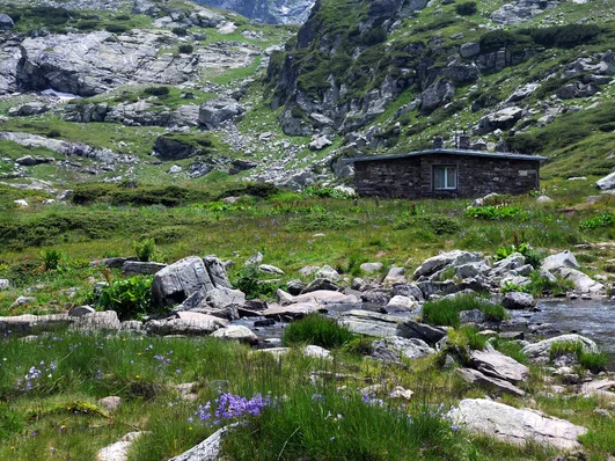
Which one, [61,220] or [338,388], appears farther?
[61,220]

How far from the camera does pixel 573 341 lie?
308 inches

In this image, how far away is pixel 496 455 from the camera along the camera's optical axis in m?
4.29

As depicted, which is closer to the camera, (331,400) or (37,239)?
(331,400)

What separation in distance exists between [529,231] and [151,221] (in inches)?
658

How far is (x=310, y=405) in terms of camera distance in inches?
159

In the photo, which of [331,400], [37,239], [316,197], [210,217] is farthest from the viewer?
[316,197]

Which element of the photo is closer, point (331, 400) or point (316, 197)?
point (331, 400)

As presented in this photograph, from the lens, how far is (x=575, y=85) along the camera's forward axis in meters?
77.8

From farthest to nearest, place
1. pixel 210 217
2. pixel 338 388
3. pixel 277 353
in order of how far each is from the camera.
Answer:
pixel 210 217, pixel 277 353, pixel 338 388

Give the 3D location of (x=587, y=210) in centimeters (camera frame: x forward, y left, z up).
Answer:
(2236, -1153, 83)

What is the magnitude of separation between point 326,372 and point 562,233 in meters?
15.0

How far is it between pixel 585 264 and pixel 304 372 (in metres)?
12.1

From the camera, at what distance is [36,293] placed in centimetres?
1422

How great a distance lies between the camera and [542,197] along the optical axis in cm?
2851

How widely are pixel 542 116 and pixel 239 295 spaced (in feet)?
238

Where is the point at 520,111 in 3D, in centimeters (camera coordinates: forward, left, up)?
(7790, -3050, 1698)

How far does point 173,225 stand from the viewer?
25.5 meters

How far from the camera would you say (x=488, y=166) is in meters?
37.3

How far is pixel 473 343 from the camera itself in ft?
24.5

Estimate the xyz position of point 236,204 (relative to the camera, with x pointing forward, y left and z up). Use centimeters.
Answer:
(3492, 451, 166)

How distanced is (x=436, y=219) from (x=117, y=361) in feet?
54.7

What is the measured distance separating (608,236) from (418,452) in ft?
55.8
